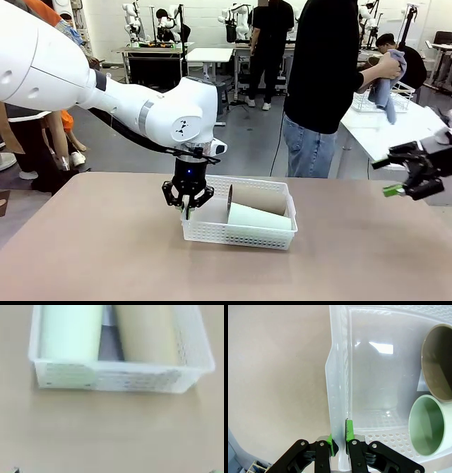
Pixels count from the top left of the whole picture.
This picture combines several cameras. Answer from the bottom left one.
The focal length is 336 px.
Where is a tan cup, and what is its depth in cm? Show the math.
Position in the image: (146, 311)
Opposite edges: (115, 319), (171, 310)
Size in the image = √((171 − 115)² + (319 − 310)²) = 57 px
Physical size ≈ 7.2 cm
Depth = focal length × physical size ÷ size in the image = 336 × 7.2 ÷ 57 = 42.4 cm
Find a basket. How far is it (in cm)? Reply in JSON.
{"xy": [113, 374], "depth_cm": 38.3}
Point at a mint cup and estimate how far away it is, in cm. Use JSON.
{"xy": [72, 307], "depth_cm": 38.7}
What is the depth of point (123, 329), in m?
0.421
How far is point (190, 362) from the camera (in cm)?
42.7
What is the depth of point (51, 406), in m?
0.398
